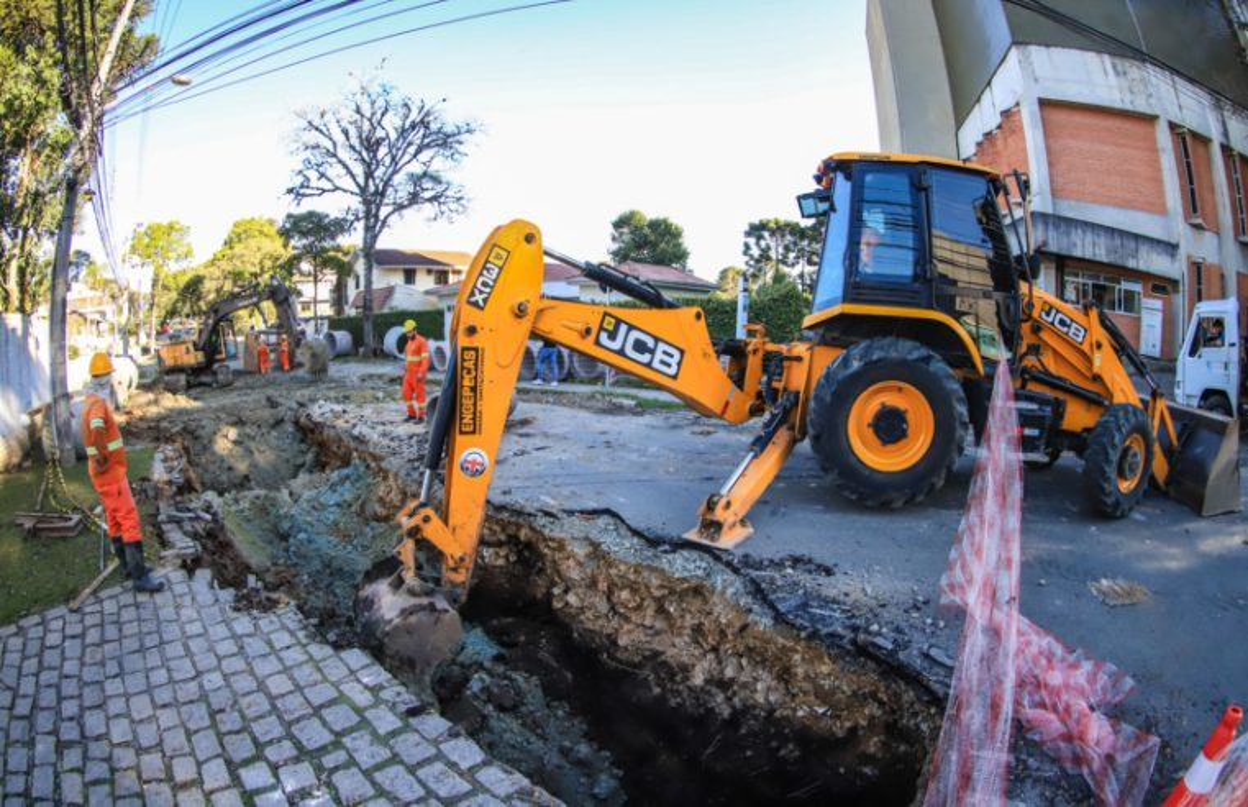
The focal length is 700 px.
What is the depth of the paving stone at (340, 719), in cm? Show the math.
Edge pixels: (326, 722), (353, 710)
Physical span: about 14.3 cm
Span in pixels = sqrt((353 - 326)^2 + (722 - 710)^2) = 30 px
Depth = focal length * physical span / span in pixels = 700 * 14.3 / 30 = 333.7 cm
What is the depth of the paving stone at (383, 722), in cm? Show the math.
Edge pixels: (373, 708), (391, 731)
Physical span: about 14.2 cm
Span in pixels = sqrt((391 - 373)^2 + (731 - 708)^2) = 29 px
Depth = focal length * physical span / span in pixels = 700 * 14.2 / 29 = 342.8 cm
